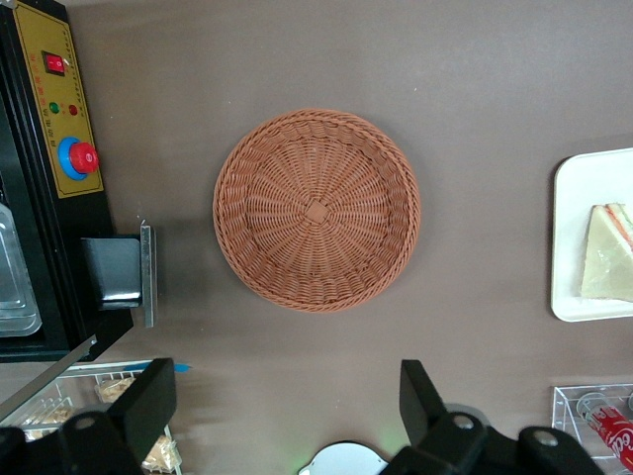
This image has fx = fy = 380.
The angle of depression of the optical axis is 74°.
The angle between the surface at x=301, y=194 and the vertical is 89°.
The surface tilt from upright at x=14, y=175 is 90°.
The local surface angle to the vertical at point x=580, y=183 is 89°.
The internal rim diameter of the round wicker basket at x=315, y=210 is 27.3 centimeters.
